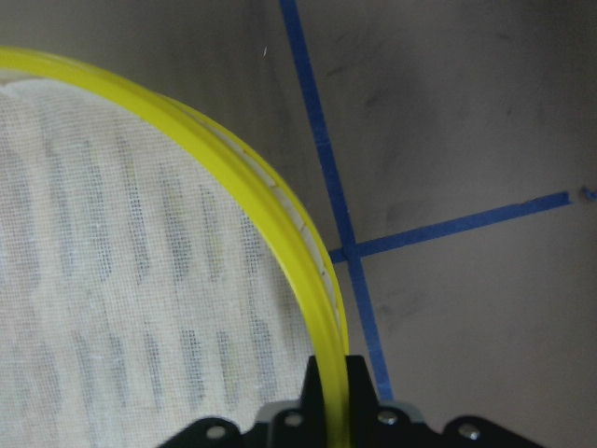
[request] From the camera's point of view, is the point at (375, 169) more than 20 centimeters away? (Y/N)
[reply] Y.
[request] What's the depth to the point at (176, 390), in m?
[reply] Approximately 0.203 meters.
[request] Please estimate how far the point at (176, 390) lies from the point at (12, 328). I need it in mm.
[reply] Approximately 83 millimeters.
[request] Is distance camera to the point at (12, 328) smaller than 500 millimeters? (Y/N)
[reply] Y.
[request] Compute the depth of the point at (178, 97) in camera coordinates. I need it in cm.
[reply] Approximately 26.6 centimeters.
